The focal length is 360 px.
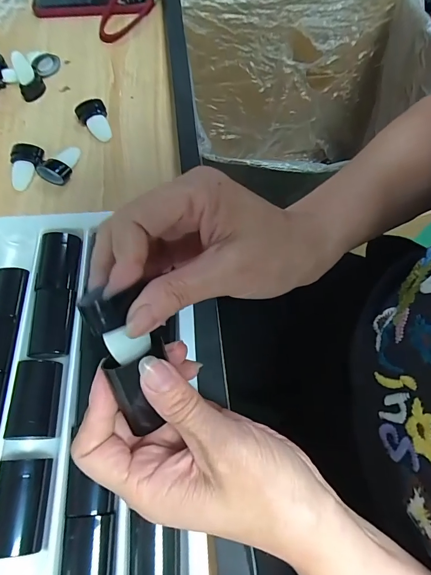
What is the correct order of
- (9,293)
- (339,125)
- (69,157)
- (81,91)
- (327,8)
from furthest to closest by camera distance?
(339,125) > (327,8) > (81,91) > (69,157) > (9,293)

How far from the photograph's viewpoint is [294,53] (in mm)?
728

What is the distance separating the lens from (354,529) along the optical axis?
182mm

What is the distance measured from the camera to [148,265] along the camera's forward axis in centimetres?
21.4

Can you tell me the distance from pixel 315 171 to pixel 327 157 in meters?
0.610

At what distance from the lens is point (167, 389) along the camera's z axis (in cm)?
18.1

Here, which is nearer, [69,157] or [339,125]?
[69,157]

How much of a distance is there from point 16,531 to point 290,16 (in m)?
0.843

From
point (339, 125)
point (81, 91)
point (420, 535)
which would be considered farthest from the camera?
point (339, 125)

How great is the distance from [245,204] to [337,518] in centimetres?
15.9

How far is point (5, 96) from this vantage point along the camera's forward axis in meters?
0.457

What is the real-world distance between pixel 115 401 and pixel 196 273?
77 millimetres

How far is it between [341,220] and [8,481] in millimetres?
290

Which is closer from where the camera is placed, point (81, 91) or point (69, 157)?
point (69, 157)

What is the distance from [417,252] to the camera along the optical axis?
0.363 meters

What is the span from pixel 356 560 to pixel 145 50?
0.565m

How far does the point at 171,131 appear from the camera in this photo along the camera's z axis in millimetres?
431

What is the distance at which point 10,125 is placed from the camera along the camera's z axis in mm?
430

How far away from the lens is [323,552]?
17.2cm

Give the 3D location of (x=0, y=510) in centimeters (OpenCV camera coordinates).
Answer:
(-14.7, 15.3, 25.0)

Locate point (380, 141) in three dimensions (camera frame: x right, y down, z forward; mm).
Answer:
(132, -117, 292)

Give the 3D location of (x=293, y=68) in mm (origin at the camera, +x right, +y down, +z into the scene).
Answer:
(159, -443, 738)

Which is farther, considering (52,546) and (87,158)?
(87,158)
